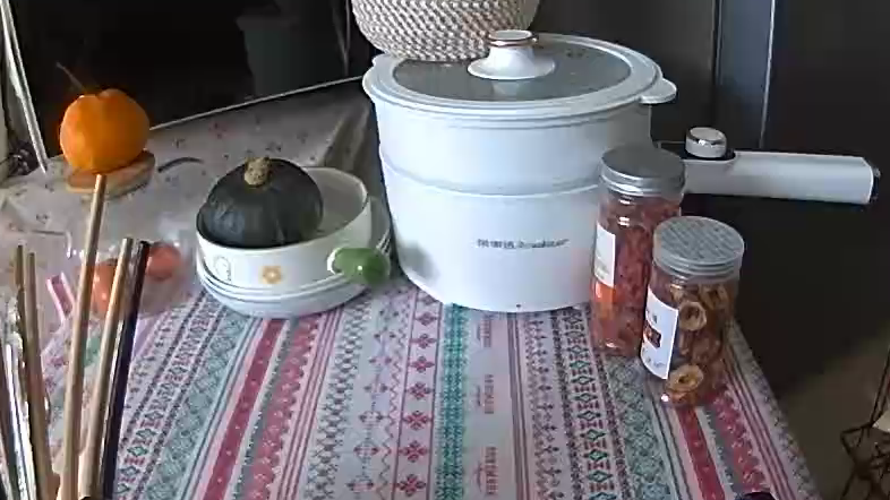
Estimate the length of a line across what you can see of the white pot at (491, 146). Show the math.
True span ≈ 21.3 cm
Opposite edges: (508, 33), (561, 305)
Span in the image = √((561 − 508)² + (305 − 33)²) = 277 px
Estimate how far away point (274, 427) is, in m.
0.466
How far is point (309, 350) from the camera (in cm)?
53.5
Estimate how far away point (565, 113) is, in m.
0.437
